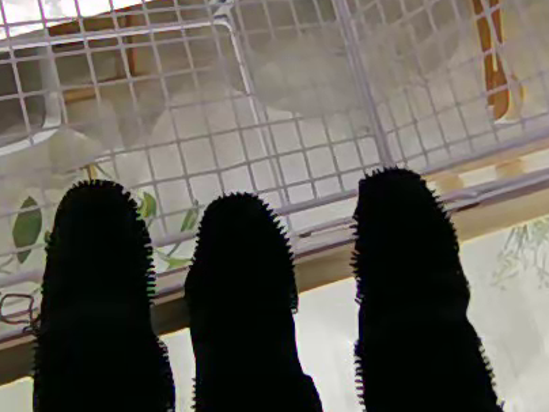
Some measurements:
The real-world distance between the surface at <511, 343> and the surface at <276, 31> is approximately thirty-six centimetres.
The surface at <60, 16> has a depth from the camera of forty-seven centimetres.
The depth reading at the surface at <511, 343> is sixty-six centimetres.
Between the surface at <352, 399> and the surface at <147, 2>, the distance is thirty-eight centimetres.
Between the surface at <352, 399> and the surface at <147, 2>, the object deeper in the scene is the surface at <352, 399>.
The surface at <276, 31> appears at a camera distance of seventy-three centimetres.
